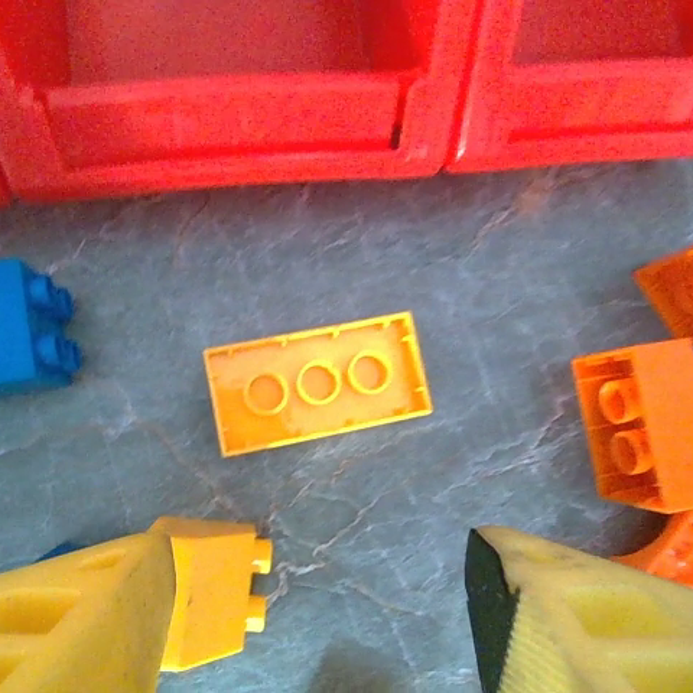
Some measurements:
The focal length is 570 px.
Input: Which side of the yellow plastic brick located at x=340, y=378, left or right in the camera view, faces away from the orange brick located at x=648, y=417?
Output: left
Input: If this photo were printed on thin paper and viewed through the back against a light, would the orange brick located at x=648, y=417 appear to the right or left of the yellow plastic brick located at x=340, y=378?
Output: left
